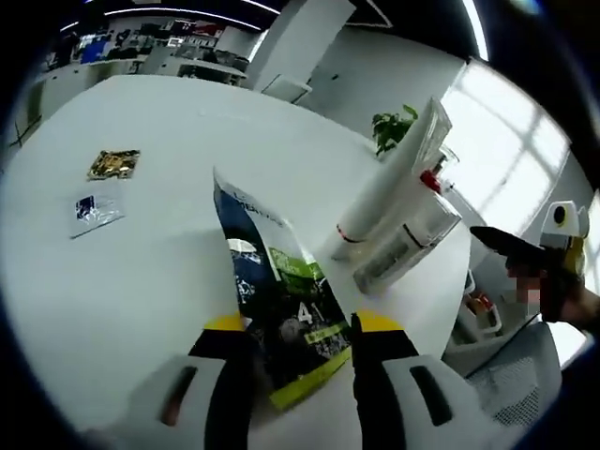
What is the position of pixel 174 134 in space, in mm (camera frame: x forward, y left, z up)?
(245, 209, 145)

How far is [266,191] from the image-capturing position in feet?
0.818

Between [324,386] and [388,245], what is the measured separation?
0.439 feet

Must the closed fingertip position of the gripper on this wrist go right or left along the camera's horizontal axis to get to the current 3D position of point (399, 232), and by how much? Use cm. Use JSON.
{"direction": "right", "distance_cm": 8.8}

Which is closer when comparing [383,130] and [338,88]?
[383,130]

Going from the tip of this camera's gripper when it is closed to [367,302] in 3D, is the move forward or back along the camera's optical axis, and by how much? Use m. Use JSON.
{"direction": "forward", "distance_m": 0.067}

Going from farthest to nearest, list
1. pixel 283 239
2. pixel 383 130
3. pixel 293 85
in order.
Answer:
1. pixel 293 85
2. pixel 383 130
3. pixel 283 239

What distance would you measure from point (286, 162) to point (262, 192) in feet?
0.403

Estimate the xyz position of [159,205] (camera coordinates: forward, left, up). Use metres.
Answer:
(0.152, 0.138, 0.018)

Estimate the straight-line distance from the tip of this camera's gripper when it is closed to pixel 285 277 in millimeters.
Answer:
20

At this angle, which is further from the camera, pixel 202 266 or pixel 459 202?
pixel 459 202

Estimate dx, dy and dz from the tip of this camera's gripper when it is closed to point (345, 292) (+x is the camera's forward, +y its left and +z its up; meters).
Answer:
(0.065, -0.044, -0.018)

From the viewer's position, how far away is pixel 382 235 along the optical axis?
20.9 centimetres

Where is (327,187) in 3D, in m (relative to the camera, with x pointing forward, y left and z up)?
(0.348, -0.041, 0.067)

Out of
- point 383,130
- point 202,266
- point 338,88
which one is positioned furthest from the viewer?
point 338,88

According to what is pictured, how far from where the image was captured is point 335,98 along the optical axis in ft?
9.129

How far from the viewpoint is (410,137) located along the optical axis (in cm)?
12.9

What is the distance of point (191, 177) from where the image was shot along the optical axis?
20.0cm

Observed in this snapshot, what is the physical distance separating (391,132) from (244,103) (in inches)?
26.44

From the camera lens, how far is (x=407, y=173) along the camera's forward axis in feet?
0.490

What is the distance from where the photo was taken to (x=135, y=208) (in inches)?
5.26

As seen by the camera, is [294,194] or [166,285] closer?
[166,285]

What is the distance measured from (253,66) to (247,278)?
10.635 feet

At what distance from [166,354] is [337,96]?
137.50 inches

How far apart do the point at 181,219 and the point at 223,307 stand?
0.293ft

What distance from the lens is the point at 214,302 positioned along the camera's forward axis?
12.3cm

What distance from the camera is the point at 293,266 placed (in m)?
0.151
